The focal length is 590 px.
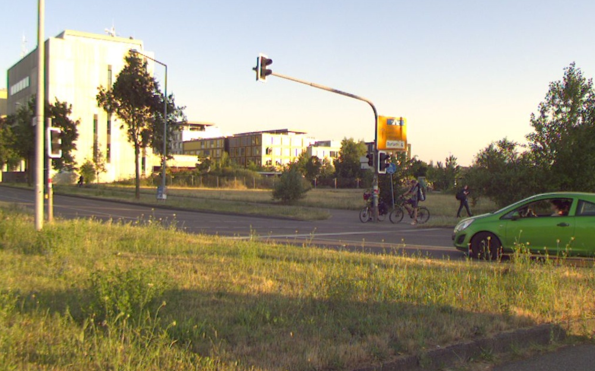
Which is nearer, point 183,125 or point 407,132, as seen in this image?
point 407,132

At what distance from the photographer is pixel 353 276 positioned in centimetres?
780

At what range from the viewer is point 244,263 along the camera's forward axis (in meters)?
9.15

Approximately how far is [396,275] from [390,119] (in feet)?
62.4

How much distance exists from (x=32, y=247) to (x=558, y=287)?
353 inches

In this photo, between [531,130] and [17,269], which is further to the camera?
[531,130]

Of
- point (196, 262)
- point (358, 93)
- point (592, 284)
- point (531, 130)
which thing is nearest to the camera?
point (592, 284)

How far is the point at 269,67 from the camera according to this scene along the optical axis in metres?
21.6

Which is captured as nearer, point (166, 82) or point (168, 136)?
point (166, 82)

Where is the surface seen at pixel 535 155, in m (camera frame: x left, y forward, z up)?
(-12.63, 31.15, 1.51)

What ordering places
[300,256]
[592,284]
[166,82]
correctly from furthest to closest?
1. [166,82]
2. [300,256]
3. [592,284]

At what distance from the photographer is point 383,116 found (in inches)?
1029

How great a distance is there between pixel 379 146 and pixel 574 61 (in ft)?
41.3

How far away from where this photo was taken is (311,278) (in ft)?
25.9

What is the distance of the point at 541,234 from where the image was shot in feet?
39.5

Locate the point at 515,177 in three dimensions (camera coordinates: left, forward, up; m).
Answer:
(-11.10, 29.83, 0.40)

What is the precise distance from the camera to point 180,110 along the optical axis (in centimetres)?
4419

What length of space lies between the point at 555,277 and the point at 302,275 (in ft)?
11.4

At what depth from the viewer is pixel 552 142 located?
30.1 meters

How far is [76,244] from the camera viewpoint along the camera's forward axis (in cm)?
1083

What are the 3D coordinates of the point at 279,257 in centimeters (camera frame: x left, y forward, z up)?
(31, 992, -116)

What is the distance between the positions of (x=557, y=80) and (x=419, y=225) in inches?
536

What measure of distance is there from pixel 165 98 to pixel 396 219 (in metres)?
24.3
